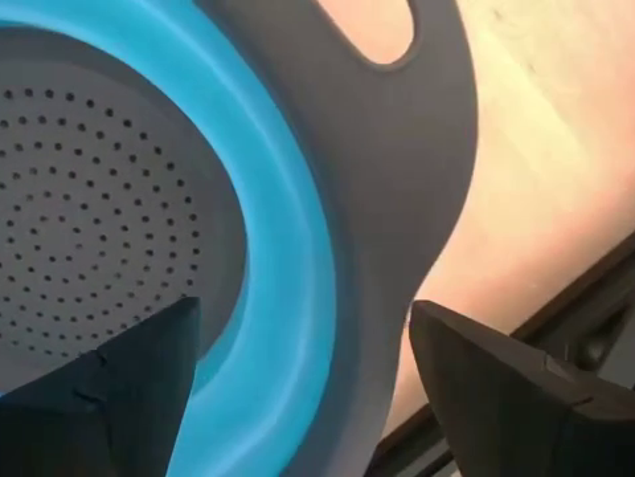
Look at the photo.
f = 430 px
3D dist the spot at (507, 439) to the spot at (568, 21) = 14.4 cm
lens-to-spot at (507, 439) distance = 7.3 cm
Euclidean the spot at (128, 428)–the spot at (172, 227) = 10.0 cm
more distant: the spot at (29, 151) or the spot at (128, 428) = the spot at (29, 151)
